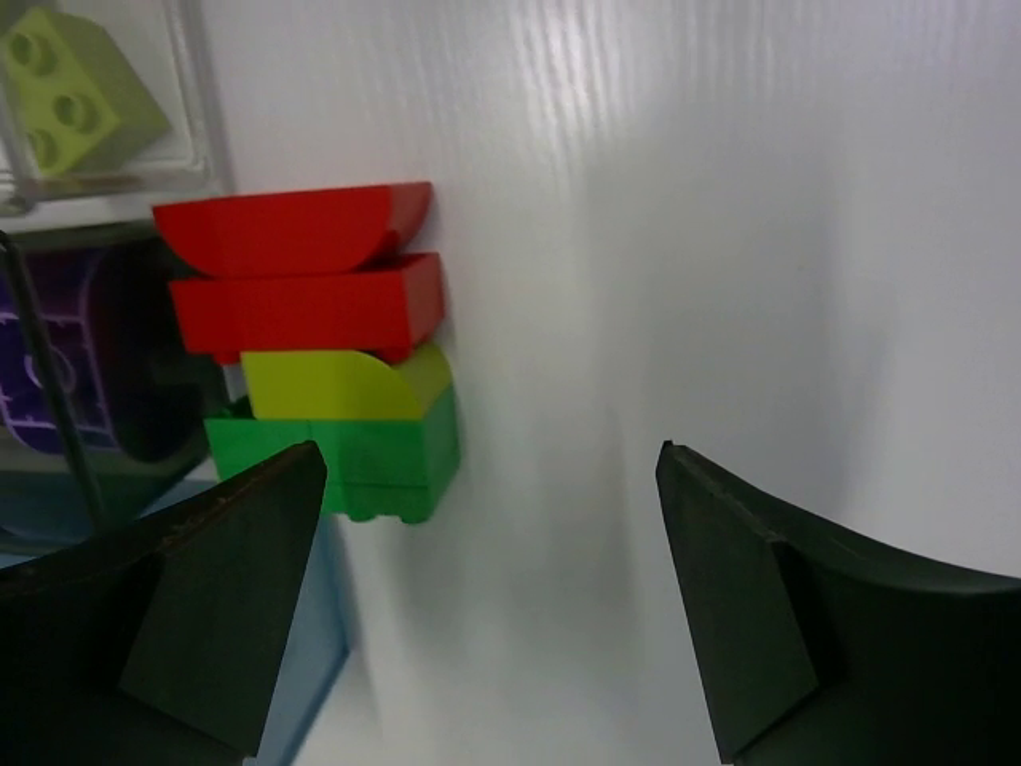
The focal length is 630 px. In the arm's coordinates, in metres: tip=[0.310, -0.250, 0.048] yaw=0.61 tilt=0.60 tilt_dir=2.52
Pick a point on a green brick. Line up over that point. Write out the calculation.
Green brick: at (86, 110)
Where the gripper would land: (523, 405)
Gap right in the picture ~ -0.107 m
Gap up in the picture ~ 0.082 m
Picture right, in the arm's axes = (cos(yaw), sin(yaw)) = (cos(0.61), sin(0.61)) = (0.820, 0.573)
Picture up, in the arm's axes = (-sin(yaw), cos(yaw)) = (-0.573, 0.820)
Move = gap right * picture right + gap up * picture up = -0.107 * (0.820, 0.573) + 0.082 * (-0.573, 0.820) = (-0.135, 0.006) m
Goal = tip + move = (0.310, -0.250) + (-0.135, 0.006) = (0.175, -0.244) m
Distance to move = sqrt((-0.135)**2 + 0.006**2) = 0.135 m
Lined up before moving (within 0.02 m)? 0.135 >= 0.02, so no
